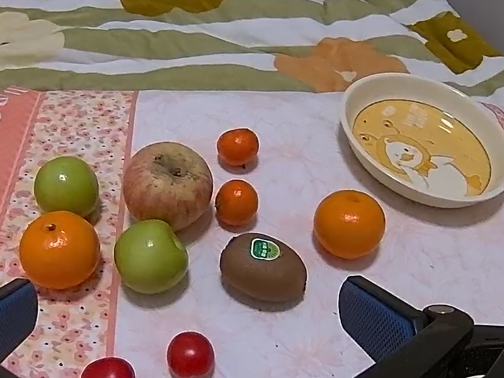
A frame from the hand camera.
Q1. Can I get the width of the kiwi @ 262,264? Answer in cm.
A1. Maybe 6.5 centimeters.

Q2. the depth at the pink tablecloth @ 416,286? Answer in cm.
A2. Roughly 34.6 centimeters.

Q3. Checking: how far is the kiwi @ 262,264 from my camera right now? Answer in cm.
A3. Roughly 32.4 centimeters.

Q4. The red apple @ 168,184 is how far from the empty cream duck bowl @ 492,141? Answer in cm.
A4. Best guess: 36.7 centimeters.

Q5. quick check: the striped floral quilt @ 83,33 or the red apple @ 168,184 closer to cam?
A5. That would be the red apple.

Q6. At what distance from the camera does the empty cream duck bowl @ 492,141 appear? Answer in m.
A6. I'd say 0.441 meters.

